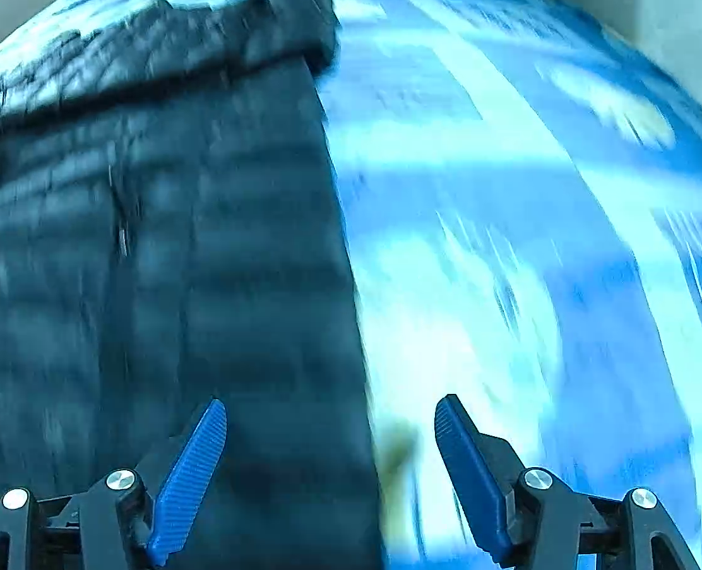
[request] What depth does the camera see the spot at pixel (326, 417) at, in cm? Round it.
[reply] 12
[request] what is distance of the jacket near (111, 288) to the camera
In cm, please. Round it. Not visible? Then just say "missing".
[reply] 15
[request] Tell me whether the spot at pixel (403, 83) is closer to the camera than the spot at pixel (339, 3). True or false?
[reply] True.
